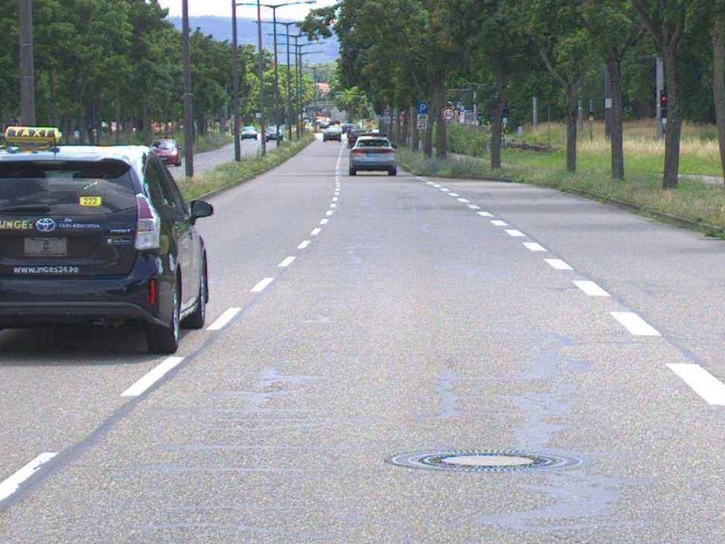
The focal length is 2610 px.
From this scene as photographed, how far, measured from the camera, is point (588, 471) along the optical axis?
1276 centimetres

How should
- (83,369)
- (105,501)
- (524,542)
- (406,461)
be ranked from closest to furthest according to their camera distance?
(524,542) < (105,501) < (406,461) < (83,369)

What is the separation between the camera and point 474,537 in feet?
34.8

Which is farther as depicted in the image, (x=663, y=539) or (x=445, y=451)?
(x=445, y=451)

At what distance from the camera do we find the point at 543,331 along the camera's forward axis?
21988 mm

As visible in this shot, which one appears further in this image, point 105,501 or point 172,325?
point 172,325

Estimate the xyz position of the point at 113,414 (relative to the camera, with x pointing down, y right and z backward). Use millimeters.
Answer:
(822, -1448, -15305)

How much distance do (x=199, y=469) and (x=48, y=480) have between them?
0.81 meters

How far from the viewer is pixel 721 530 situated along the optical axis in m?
10.7

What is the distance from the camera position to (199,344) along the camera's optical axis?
2059cm

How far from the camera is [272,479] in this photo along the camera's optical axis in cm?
1236

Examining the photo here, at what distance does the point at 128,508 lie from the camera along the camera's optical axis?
11.4 m

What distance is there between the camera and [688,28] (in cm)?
6636

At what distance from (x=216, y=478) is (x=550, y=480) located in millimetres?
1577

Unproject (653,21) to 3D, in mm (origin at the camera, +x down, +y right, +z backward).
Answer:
(-7148, 8342, -74567)

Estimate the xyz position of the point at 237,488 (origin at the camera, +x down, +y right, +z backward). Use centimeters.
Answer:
(98, -57, -1203)

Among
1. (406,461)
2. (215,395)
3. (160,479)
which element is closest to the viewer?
(160,479)

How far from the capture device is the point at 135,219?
59.2 ft

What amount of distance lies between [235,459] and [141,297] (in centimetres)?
521

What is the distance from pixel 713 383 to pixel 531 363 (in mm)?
1629

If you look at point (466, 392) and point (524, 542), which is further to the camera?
point (466, 392)

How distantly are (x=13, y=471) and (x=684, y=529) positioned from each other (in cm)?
354

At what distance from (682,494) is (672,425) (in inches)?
115
